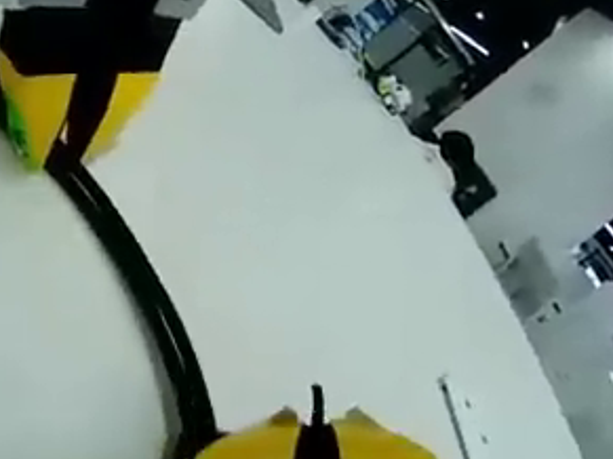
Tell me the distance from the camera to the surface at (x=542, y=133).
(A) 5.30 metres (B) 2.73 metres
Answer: B
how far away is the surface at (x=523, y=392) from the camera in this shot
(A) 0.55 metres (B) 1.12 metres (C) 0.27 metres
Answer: A
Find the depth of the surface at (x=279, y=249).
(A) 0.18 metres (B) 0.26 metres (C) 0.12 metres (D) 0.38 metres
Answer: B
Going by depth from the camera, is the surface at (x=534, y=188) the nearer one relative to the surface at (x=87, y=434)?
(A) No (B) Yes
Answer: A
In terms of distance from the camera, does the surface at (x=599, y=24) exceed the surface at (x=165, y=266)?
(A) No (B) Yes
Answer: B
